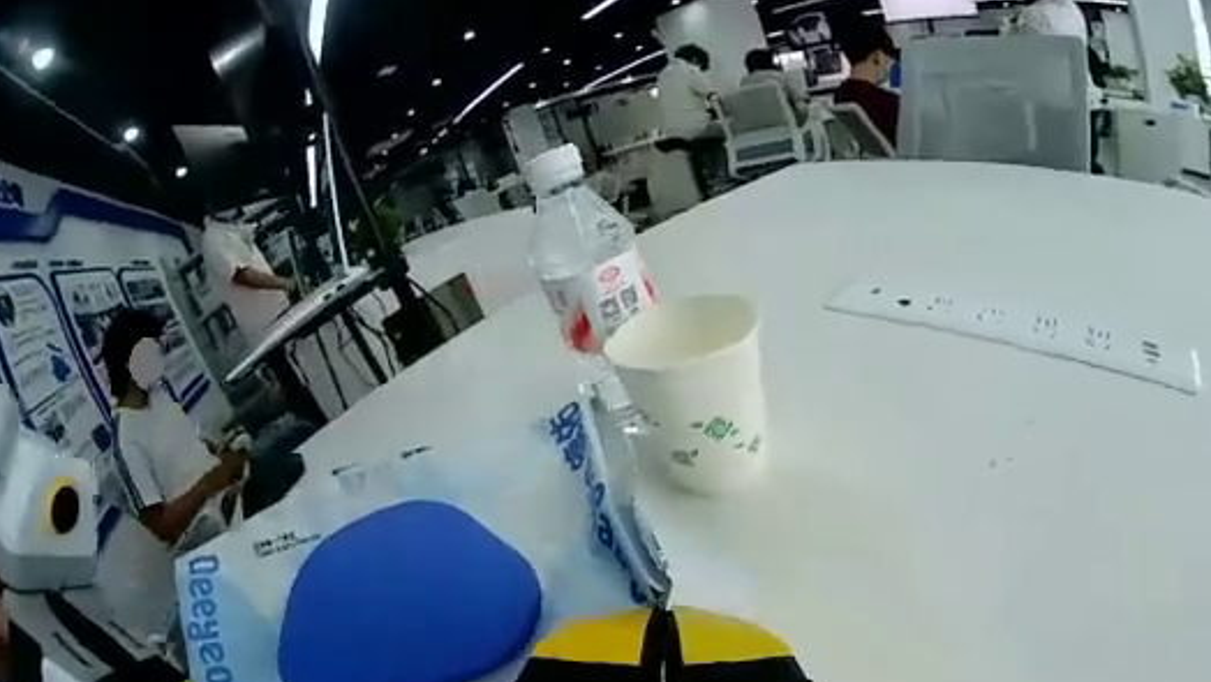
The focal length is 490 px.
Query: The paper cup length?
Result: About 10.2 cm.
Query: How wide is the paper cup from the gripper's point of view?
Result: About 6.0 cm.
Query: Hey, which is nearer the camera, the paper cup or the power strip?
Result: The paper cup.
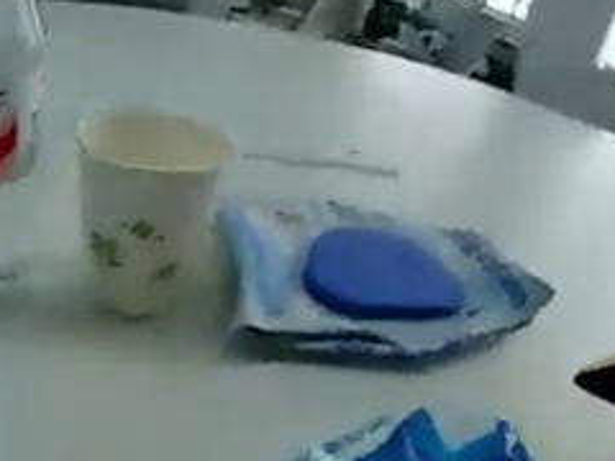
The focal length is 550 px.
Query: How wide is the white paper cup from the gripper's point of view?
Result: About 6.1 cm.
